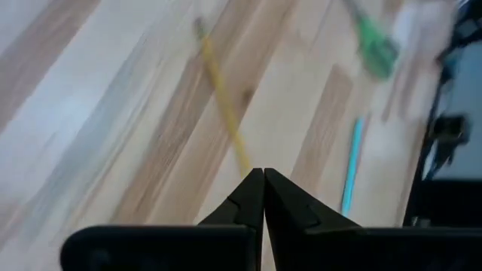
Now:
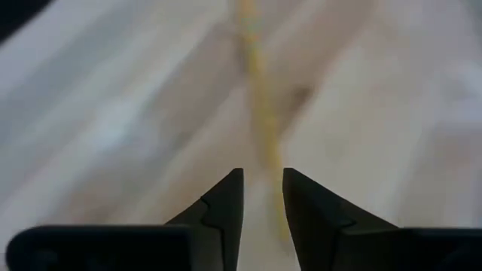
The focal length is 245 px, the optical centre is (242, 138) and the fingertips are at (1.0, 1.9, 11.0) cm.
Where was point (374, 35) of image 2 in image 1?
[287, 46]
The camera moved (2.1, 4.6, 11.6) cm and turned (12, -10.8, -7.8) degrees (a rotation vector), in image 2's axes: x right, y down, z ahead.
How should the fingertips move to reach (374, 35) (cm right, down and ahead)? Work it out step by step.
In image 1: (287, 46)
Lens distortion: small
Corrected for the turn = (287, 46) rotated by (-12, 10.8, 7.8) degrees = (342, 107)
Disparity in y = 107 - 35 = 72 px
Pixels from centre = 107 - 138 = -31 px
Depth = (focal length × move down - pixels from centre × move ahead) / disparity = (245 × 4.6 - (-31) × 11.6) / 72 = (1127 - (-359.6)) / 72 = 1486.6 / 72 = 20.6 cm
Right of the camera ≈ 11.2 cm
Down from the camera ≈ -8.8 cm
From the fingertips = (right, down, depth) - fingertips = (11.2, -8.8, 20.6) - (1.0, 1.9, 11.0) = (10.2, -10.7, 9.6) cm
Between the fingers? no
